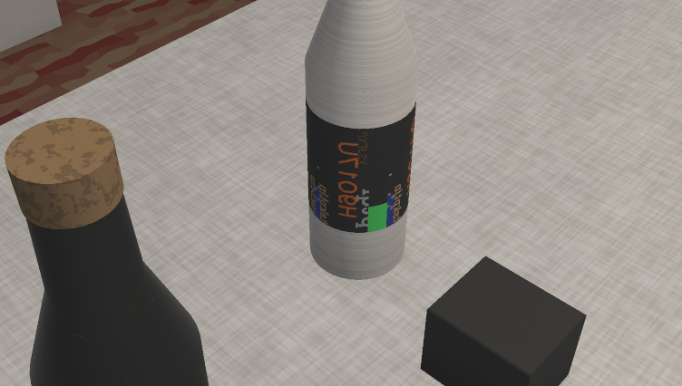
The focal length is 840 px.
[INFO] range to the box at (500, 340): 41.3 centimetres.
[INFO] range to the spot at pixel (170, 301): 28.7 centimetres.
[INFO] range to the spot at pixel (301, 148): 60.7 centimetres.
